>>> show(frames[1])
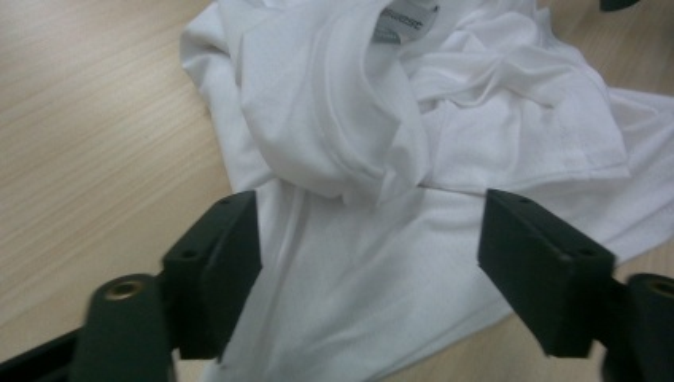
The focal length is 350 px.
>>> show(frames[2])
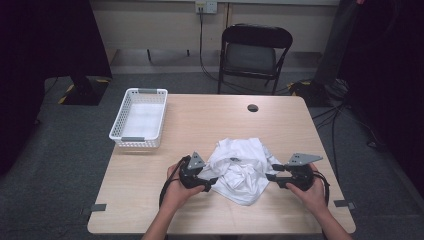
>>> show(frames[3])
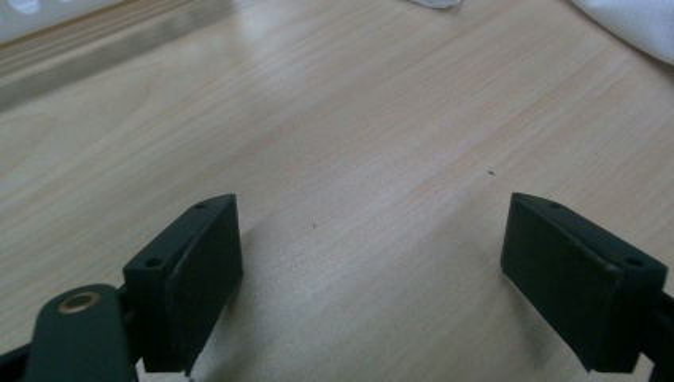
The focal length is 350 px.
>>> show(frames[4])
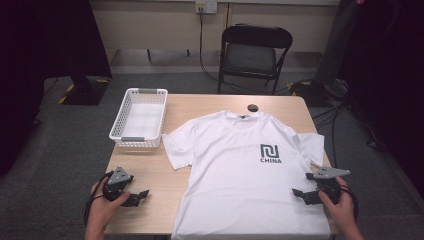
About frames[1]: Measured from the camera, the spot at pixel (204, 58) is 17.0 centimetres away.
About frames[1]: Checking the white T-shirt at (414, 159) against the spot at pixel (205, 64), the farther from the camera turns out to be the spot at pixel (205, 64).
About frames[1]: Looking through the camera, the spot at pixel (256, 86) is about 11.9 centimetres away.
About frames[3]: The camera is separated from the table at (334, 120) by 13.5 centimetres.
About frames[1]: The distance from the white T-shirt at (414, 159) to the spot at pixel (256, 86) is 6.4 centimetres.
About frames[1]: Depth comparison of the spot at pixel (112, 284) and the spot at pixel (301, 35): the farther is the spot at pixel (301, 35).
